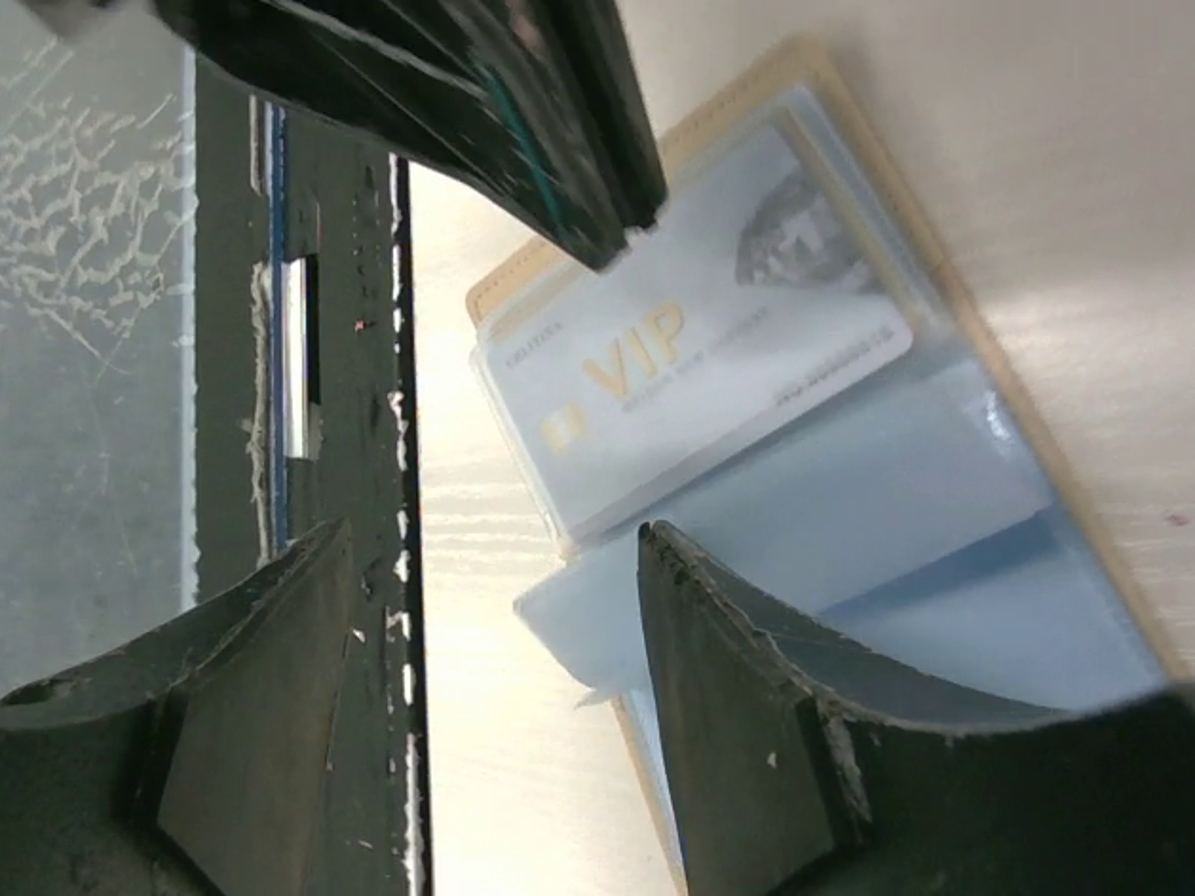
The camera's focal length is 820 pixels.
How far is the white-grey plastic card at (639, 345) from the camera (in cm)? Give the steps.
True size ≈ 9.2 cm
Edges: (503, 429), (843, 220)
Size in pixels = √((843 − 503)² + (429 − 220)²) = 399 px
Distance = focal length × true size / size in pixels = 820 × 9.2 / 399 = 18.9 cm
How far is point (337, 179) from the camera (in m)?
0.272
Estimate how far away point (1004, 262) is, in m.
0.145
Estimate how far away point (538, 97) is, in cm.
11.5
